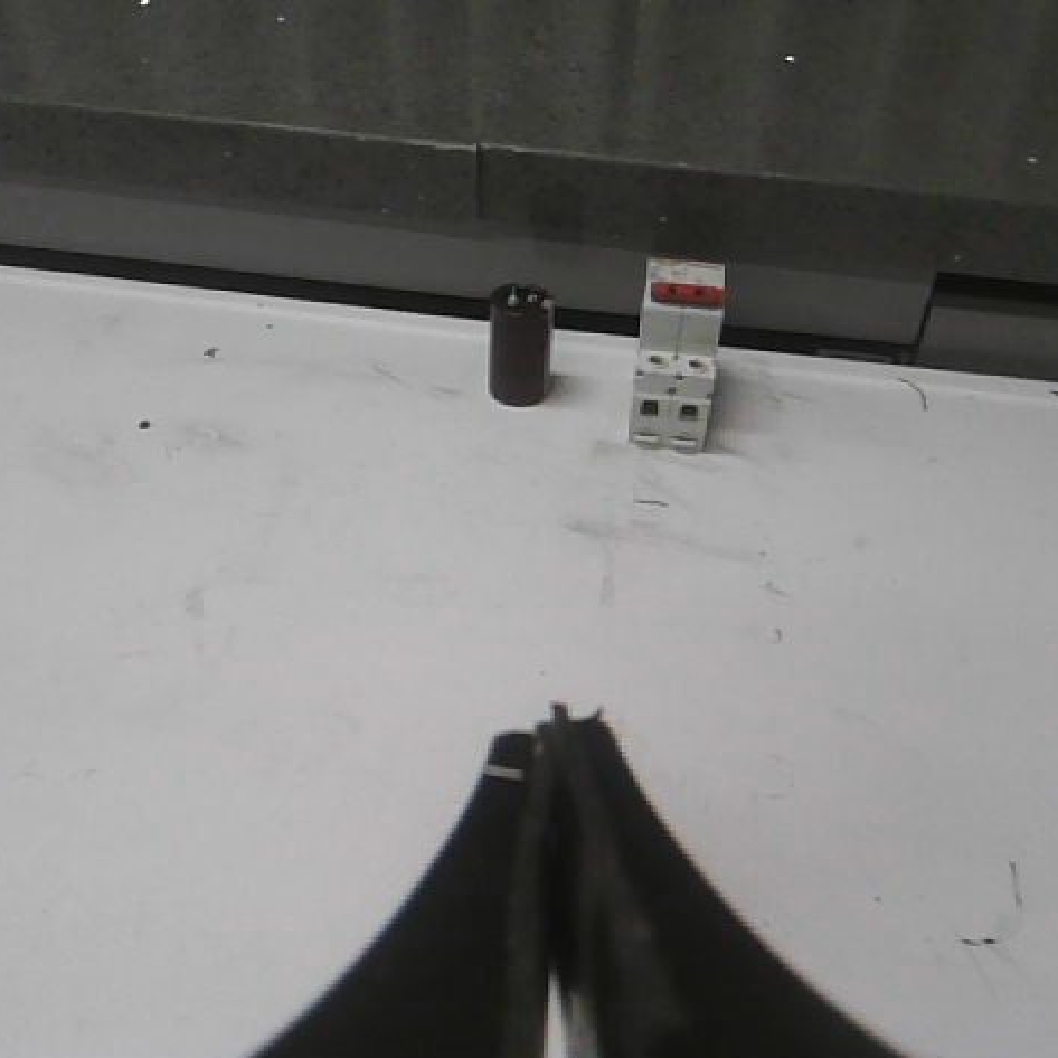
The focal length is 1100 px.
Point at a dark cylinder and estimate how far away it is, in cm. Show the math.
Pixel: (522, 312)
Edge pixels: (519, 406), (522, 285)
Apparent size = √((522 - 519)² + (406 - 285)²) = 121 px
True size ≈ 5.7 cm
Depth = focal length · true size / apparent size = 1100 · 5.7 / 121 = 51.8 cm
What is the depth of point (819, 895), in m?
0.341
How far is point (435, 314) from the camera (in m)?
0.594
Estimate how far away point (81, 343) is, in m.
0.555
